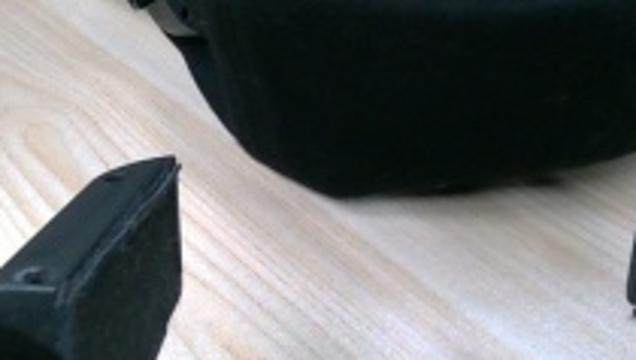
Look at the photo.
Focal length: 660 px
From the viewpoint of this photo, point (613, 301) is 13.8 centimetres away.
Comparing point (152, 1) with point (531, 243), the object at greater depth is point (152, 1).
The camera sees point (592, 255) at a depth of 14.4 centimetres.
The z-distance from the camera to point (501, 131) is 13.9 centimetres.
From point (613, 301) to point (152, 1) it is 14.6 centimetres.
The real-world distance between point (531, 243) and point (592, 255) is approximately 1.3 centimetres.
